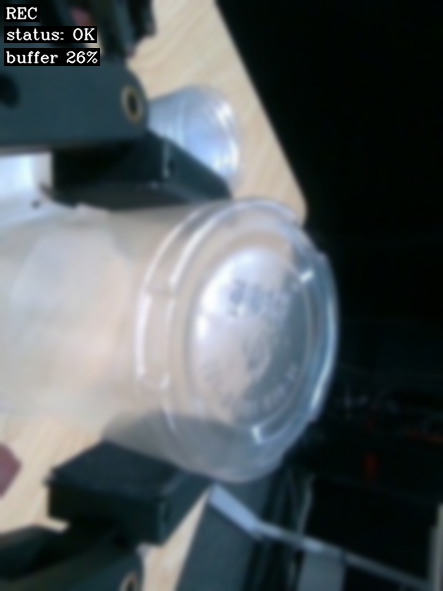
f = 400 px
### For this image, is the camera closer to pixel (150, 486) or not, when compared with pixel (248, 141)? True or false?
true

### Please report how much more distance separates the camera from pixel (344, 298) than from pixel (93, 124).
149 cm

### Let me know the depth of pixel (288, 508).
190 cm

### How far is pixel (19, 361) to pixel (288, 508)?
209 cm

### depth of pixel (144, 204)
8 cm

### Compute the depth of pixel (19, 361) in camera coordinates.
8 cm

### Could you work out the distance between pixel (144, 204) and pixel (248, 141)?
51 cm

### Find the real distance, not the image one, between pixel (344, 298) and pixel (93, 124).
157 cm

